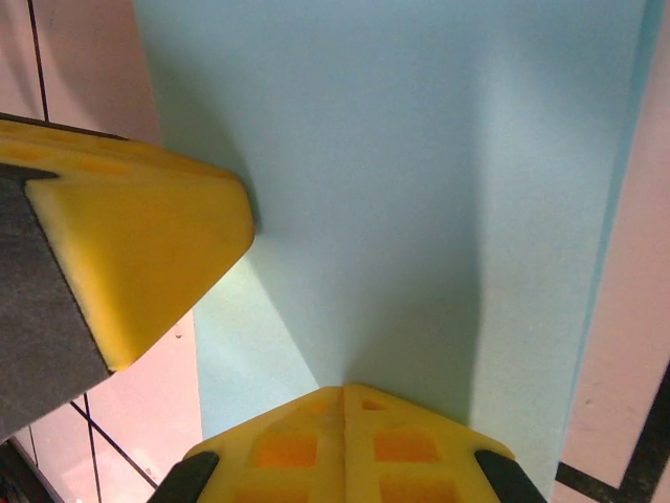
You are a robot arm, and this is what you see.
lens-to-spot at <483, 246> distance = 0.068 m
camera depth of the spot at <96, 227> = 0.063 m
farther object (the spot at <172, 199> | the spot at <136, 144>) = The spot at <136, 144>
the spot at <470, 68> distance to camera = 0.062 m
